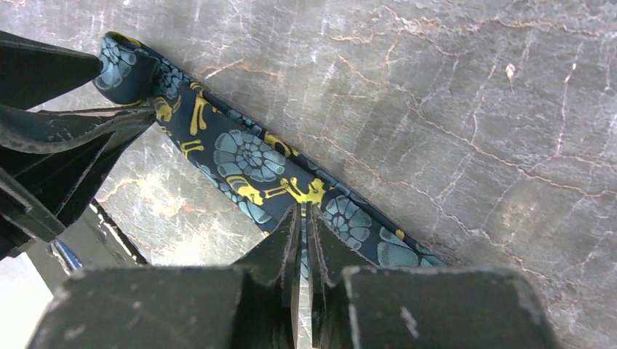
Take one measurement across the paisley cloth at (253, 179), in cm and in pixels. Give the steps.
Actual span ≈ 4.6 cm
Edge pixels: (236, 203), (281, 140)
Apparent span = sqrt((281 - 236)^2 + (203 - 140)^2) = 77 px
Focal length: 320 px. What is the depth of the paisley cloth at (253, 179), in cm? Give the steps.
Distance from the camera = focal length * actual span / apparent span = 320 * 4.6 / 77 = 19.1 cm
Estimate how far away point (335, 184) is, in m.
0.161
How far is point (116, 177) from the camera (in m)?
0.258
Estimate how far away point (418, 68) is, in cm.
14.5
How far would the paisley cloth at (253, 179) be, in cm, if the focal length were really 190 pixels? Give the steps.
Distance from the camera = focal length * actual span / apparent span = 190 * 4.6 / 77 = 11.4 cm
